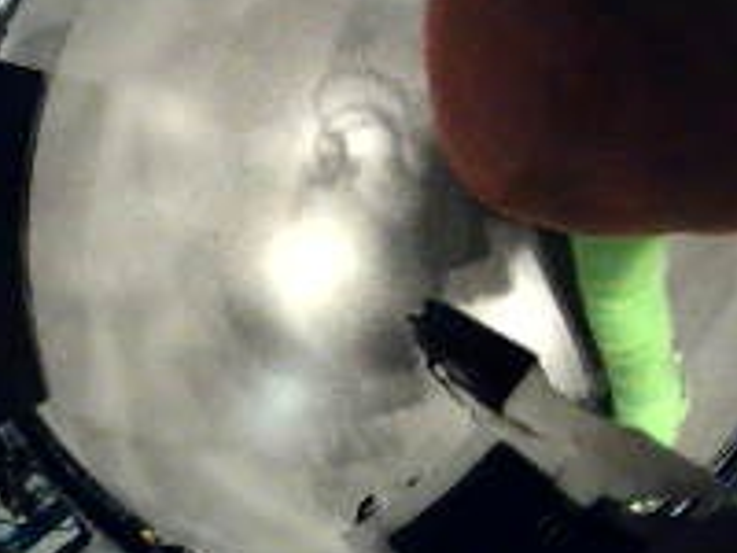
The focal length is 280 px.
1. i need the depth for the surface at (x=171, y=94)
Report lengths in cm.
9.0 cm
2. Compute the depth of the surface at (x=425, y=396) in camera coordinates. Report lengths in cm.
10.6 cm
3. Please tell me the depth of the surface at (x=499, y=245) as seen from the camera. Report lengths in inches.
3.5 in
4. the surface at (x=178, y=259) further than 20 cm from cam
no
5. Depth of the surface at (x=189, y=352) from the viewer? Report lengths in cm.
11.8 cm
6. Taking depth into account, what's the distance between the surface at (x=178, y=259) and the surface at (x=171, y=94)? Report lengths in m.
0.074 m
